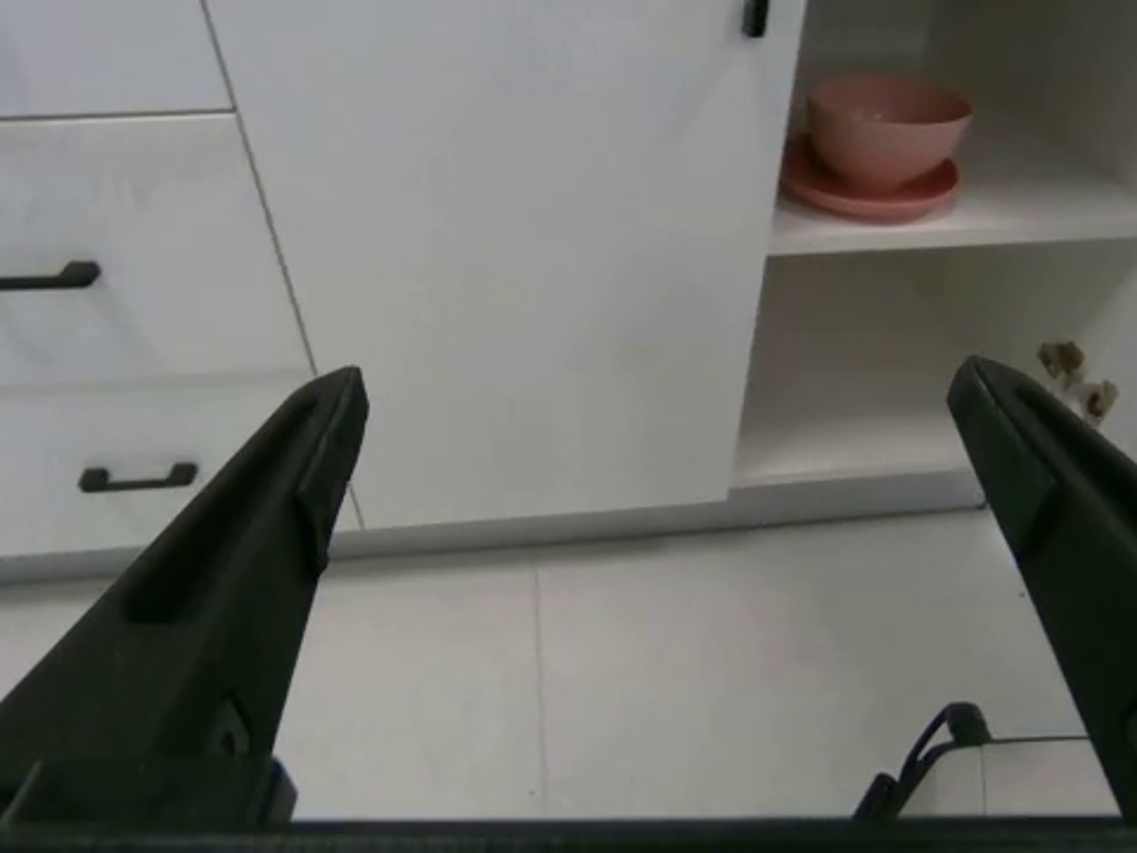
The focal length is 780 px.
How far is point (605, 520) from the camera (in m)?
0.904
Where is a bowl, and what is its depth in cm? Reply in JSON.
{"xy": [872, 133], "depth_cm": 67.2}
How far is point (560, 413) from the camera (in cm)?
72.4
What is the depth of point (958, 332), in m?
1.012
